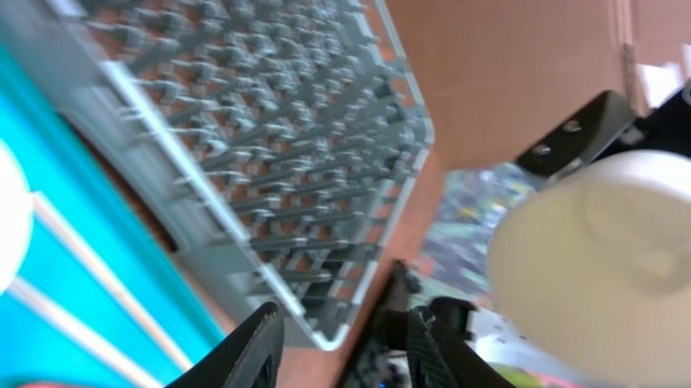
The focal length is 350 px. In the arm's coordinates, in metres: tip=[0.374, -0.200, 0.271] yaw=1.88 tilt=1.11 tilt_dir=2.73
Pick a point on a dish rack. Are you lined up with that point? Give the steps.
Dish rack: pixel (243, 100)
Spot straight below the gripper: (41, 300)
Offset right in the picture ≈ 0.146 m
Offset up in the picture ≈ 0.235 m
Picture right, in the arm's axes = (cos(yaw), sin(yaw)) = (cos(1.88), sin(1.88)) = (-0.304, 0.953)
Picture up, in the arm's axes = (-sin(yaw), cos(yaw)) = (-0.953, -0.304)
Move = offset right × picture right + offset up × picture up = 0.146 × (-0.304, 0.953) + 0.235 × (-0.953, -0.304) = (-0.268, 0.068) m
New position = tip + move = (0.374, -0.200) + (-0.268, 0.068) = (0.106, -0.132) m
Distance to move = √((-0.268)² + 0.068²) = 0.276 m
Lined up (within 0.02 m)? 0.276 ≥ 0.02, so no
